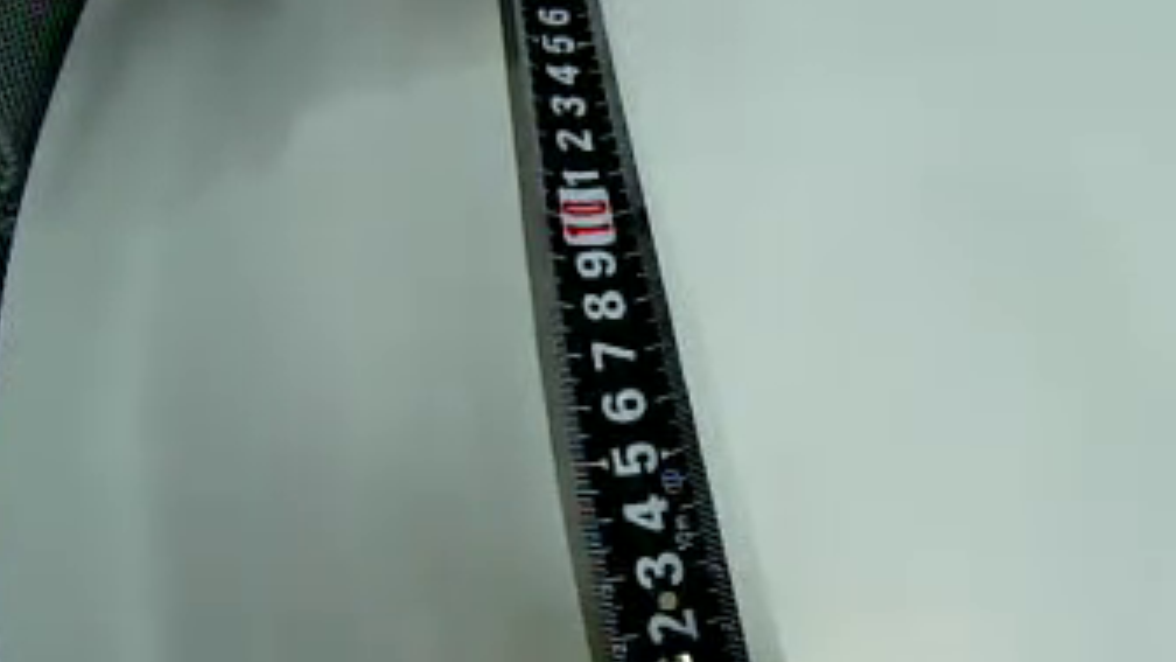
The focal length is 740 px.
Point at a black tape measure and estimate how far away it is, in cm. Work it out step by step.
Pixel: (638, 495)
Opposite edges: (544, 347), (667, 319)
Size in pixels = sqrt((667 - 544)^2 + (347 - 319)^2) = 126 px
Actual size: about 2.2 cm
Distance from the camera = focal length * actual size / size in pixels = 740 * 2.2 / 126 = 12.9 cm
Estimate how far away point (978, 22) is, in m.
0.182
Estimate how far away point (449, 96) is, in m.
0.171
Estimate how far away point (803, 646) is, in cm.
13.1
